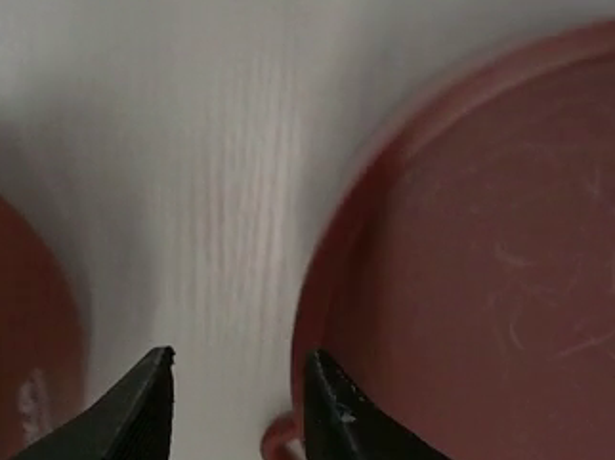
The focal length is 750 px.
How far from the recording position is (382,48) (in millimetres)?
212

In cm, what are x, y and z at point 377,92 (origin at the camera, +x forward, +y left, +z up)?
(21.5, -1.9, 3.9)

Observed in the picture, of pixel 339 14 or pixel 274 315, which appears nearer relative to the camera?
pixel 339 14

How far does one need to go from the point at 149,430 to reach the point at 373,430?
0.033 m

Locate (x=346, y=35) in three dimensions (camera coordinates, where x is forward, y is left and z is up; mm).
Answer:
(212, -11, 54)

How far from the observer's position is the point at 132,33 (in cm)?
21.8

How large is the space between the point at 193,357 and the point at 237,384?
17 millimetres

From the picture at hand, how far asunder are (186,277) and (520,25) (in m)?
0.121

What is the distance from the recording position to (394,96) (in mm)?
215

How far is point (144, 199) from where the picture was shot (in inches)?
9.04

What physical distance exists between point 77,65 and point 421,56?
3.98 inches

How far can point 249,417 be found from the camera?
0.243 meters

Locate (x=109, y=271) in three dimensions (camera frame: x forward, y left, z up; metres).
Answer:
(0.236, 0.064, -0.014)

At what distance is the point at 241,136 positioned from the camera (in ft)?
0.728

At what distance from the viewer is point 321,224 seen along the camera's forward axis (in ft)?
0.740

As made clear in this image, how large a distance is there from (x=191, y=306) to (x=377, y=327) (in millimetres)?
83

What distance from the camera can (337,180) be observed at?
22.2 cm

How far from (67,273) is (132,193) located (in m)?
0.036

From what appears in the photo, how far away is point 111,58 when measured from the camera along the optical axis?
0.723 ft
